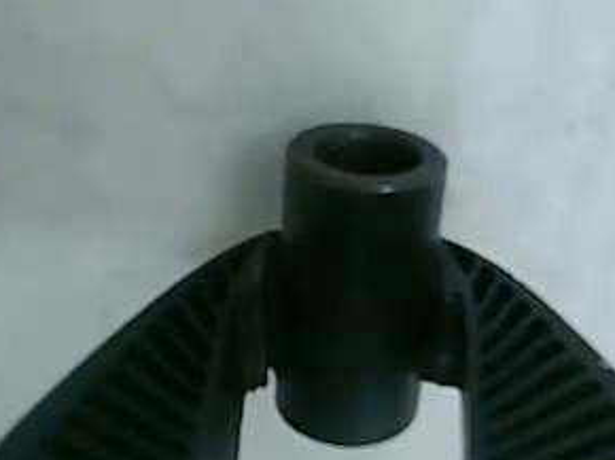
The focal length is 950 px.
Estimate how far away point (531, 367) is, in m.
0.107
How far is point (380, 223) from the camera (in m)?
0.115
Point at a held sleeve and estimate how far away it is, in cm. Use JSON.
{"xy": [361, 196], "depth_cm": 11.4}
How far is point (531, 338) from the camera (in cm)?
11.2
